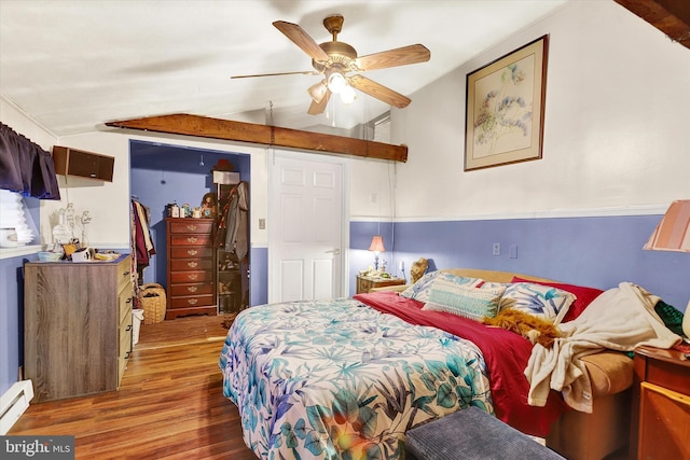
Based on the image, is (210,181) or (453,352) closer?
(453,352)

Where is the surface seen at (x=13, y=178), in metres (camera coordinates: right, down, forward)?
(-1.93, -0.30, 1.86)

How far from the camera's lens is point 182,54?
199 centimetres

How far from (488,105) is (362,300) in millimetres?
2221

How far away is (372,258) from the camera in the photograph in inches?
175

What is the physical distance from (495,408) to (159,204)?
4975 mm

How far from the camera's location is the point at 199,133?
3361 millimetres

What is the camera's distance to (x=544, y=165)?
105 inches

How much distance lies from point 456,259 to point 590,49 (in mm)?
2050

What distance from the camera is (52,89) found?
198 cm

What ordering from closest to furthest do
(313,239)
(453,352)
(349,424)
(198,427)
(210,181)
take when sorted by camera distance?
1. (349,424)
2. (453,352)
3. (198,427)
4. (313,239)
5. (210,181)

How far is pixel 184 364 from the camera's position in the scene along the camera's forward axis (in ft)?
9.55

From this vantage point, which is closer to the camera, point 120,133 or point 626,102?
point 626,102

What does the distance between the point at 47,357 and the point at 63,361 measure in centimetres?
10

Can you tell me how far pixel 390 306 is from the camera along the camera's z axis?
243 cm

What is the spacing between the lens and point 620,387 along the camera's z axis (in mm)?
1611

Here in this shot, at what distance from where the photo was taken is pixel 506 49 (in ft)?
9.61

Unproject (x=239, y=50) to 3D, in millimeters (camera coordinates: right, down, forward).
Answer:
(-712, -1220, 2168)

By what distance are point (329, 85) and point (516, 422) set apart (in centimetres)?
229

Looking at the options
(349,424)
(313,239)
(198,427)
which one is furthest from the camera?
(313,239)

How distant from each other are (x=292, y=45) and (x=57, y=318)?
2.61m

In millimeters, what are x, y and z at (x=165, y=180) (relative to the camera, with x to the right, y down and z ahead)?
(-2725, -753, 4855)
